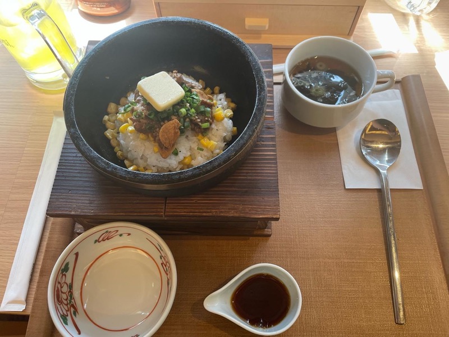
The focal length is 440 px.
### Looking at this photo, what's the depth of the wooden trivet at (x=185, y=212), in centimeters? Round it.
37 centimeters

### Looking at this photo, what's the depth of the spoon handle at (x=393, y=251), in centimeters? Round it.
39 centimeters

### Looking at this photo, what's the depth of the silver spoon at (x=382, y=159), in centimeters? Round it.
43 centimeters

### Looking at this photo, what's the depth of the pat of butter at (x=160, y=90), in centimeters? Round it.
38 centimeters

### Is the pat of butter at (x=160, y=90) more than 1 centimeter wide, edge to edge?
yes

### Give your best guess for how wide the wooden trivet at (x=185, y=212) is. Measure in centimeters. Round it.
20 centimeters

